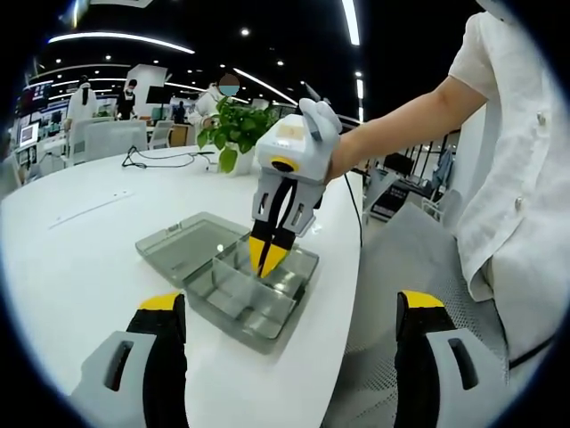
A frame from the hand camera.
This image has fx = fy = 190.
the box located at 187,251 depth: 239 mm.
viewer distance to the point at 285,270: 293 mm.
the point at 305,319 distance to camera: 215 mm.
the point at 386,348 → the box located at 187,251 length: 291 mm.
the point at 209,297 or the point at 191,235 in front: The point at 209,297.
